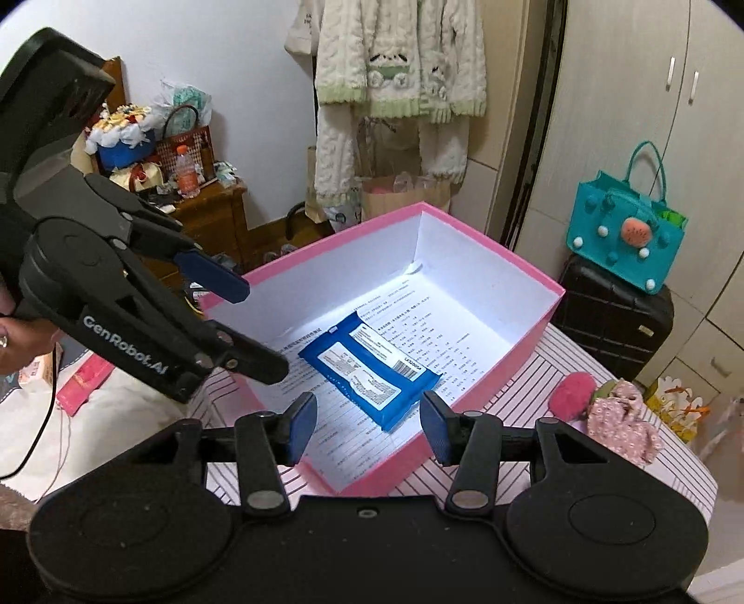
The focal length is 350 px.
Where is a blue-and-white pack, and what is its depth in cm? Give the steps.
Pixel: (373, 374)
Endpoints: (344, 395), (390, 343)
Size in pixels = √((390 − 344)² + (395 − 343)²) = 69 px
True size ≈ 7.2 cm
Distance = focal length × true size / size in pixels = 350 × 7.2 / 69 = 36.5 cm
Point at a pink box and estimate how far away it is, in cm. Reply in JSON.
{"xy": [450, 296], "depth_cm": 43.8}
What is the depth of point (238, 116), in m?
1.147
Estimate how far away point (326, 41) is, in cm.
64.7
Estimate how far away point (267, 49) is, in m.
1.014
